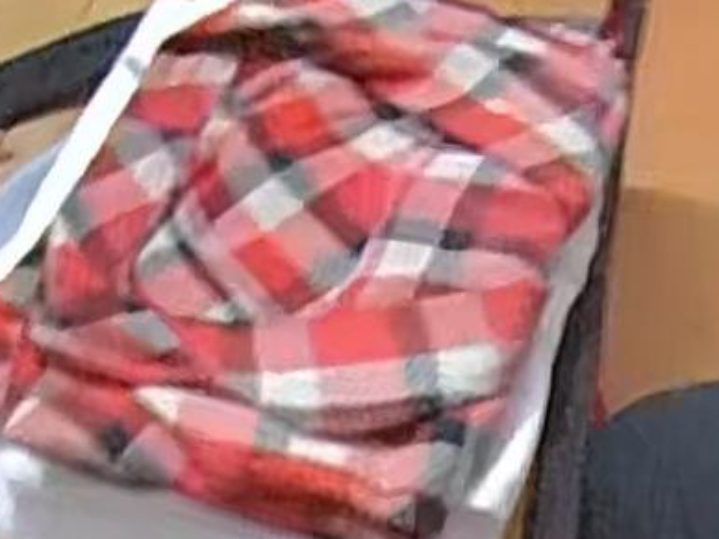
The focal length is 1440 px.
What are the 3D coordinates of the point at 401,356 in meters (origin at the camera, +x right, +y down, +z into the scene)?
(0.015, 0.031, 0.526)

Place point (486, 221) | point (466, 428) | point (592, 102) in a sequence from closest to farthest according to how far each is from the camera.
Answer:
point (466, 428), point (486, 221), point (592, 102)

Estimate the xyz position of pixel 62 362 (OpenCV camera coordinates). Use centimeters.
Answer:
(-11.0, 3.4, 53.3)

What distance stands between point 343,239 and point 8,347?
5.46 inches

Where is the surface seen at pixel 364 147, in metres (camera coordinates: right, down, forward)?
(0.002, -0.053, 0.626)

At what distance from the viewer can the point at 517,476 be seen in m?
0.513

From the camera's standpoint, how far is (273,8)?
66.2 cm

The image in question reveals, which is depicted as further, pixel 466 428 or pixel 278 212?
pixel 278 212

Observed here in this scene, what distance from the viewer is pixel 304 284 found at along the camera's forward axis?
1.881 ft

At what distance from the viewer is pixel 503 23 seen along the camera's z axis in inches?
26.58

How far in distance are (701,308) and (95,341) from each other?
0.934m

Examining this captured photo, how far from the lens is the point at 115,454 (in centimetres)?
50.4

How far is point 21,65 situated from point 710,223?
73.9 centimetres

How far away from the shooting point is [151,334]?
0.536 meters

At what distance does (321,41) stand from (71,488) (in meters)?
0.243

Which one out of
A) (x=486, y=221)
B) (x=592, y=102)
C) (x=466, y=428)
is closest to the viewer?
(x=466, y=428)

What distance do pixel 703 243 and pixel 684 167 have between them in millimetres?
373

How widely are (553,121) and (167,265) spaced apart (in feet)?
0.582

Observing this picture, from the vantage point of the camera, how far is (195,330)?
1.791 ft

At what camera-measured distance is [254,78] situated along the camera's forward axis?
65.2 cm

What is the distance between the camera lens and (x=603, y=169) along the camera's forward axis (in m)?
0.607

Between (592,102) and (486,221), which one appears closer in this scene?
(486,221)
